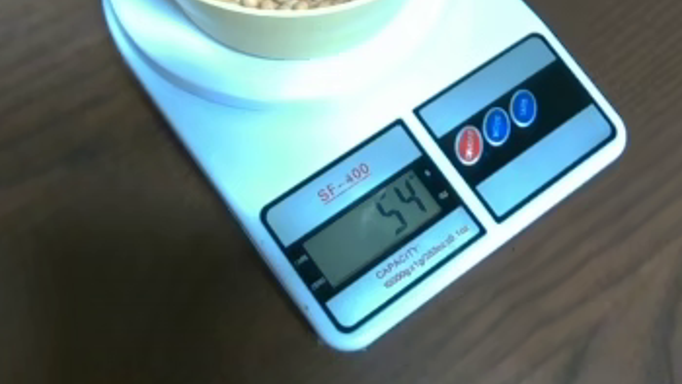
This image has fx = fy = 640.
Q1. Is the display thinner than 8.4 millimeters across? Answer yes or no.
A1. No.

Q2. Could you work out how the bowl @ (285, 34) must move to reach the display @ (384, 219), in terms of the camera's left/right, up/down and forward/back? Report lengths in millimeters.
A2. right: 35; down: 62; forward: 25

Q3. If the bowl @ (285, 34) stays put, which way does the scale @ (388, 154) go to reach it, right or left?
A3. left

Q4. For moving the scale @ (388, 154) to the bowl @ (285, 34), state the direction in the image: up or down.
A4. up

